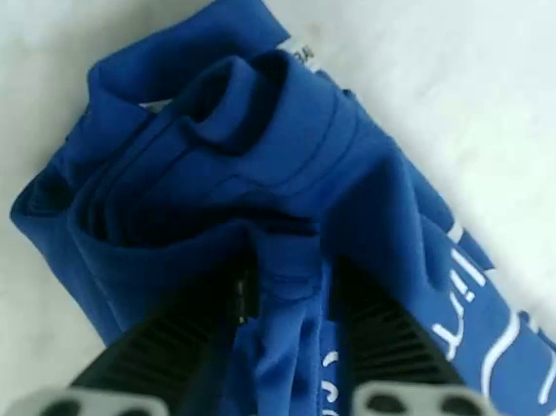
Estimate the extra distance from the camera to point column 479, row 148 compared with point column 187, row 44. (in inches)
0.9 inches
depth of the blue shirt at column 255, row 198
(in inches)
4.7 inches
Point column 144, row 91 — depth? (in inches)
4.9 inches
Which sits in front relative to the camera, point column 67, row 343 or point column 492, row 68?
point column 492, row 68
What's the depth of point column 105, row 202 in this frame? (in inches)
4.7 inches
